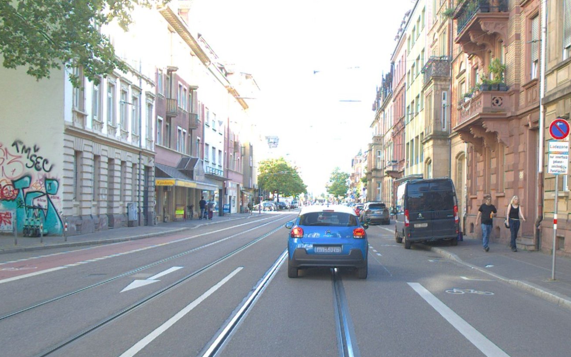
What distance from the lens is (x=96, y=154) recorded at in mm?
34202

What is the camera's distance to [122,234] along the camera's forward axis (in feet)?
108

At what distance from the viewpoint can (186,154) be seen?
2190 inches

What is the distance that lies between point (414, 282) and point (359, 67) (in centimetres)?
1052

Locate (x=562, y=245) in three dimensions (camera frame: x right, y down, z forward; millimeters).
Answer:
(8256, 1898, 20344)

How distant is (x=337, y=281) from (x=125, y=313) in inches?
217

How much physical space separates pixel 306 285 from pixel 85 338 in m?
5.79

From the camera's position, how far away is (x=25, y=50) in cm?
2586

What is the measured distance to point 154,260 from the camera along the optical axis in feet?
62.3

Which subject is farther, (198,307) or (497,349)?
(198,307)

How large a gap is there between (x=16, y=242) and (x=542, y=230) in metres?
17.8

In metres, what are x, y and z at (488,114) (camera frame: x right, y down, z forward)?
(7.46, -2.23, 25.34)

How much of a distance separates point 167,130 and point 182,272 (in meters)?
36.8

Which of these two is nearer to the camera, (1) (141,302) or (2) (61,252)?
(1) (141,302)

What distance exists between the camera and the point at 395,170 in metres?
64.2

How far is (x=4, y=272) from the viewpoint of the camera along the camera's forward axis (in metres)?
16.6

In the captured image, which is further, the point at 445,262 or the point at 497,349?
the point at 445,262

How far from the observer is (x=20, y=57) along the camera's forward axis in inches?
1025

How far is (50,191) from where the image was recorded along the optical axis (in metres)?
29.9

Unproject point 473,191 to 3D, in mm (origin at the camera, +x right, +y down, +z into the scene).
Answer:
(9002, 569, 33030)

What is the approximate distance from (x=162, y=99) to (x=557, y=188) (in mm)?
32542

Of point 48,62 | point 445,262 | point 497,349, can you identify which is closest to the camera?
point 497,349

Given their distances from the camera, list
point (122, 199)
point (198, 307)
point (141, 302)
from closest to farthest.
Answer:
point (198, 307) < point (141, 302) < point (122, 199)
